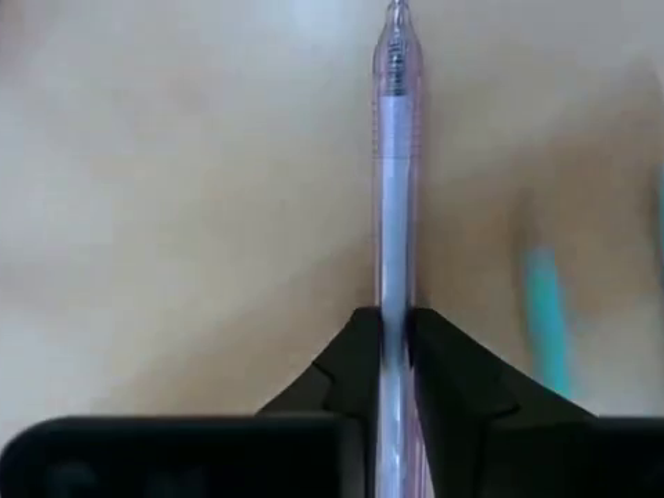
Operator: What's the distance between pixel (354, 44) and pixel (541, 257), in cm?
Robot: Approx. 6.0 cm
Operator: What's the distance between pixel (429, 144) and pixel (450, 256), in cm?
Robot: Approx. 2.5 cm
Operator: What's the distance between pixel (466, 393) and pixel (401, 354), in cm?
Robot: Approx. 3.9 cm
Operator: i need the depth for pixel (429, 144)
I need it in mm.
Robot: Approx. 93 mm
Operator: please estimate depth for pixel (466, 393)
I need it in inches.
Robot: Approx. 2.6 in
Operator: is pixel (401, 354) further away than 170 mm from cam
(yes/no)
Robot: No
